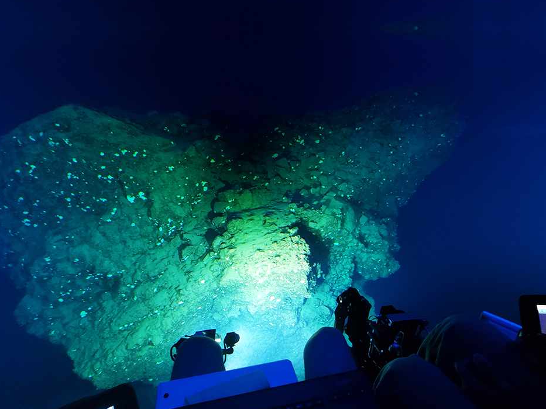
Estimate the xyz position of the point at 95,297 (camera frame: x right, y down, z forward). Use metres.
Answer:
(-1.32, 0.69, 1.90)

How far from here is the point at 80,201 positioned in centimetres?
174

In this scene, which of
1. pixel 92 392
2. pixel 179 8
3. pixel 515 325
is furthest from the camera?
pixel 92 392

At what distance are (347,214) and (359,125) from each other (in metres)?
0.74

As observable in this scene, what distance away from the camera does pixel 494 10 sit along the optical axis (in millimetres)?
1508

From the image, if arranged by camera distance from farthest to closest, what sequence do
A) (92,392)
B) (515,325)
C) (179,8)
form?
(92,392) → (179,8) → (515,325)

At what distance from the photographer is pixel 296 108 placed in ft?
5.41

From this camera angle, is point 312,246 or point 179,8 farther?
point 312,246

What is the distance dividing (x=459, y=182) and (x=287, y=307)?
5.38 ft

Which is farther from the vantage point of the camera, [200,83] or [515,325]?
[200,83]

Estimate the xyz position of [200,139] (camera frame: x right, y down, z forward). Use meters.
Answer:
(-0.49, -0.44, 1.71)

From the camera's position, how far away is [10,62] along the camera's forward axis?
4.55ft

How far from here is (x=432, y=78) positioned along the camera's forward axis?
167 cm

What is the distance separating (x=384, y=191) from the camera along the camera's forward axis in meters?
2.12

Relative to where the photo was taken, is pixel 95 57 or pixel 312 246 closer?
pixel 95 57

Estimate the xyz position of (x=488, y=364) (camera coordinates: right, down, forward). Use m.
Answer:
(0.45, 0.34, 0.53)

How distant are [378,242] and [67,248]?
2373 millimetres

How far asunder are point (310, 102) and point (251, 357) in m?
2.06

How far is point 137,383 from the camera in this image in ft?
6.97

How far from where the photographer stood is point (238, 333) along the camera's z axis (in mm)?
2108

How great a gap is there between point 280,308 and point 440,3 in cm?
238

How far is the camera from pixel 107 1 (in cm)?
139

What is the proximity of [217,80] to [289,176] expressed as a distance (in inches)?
31.8
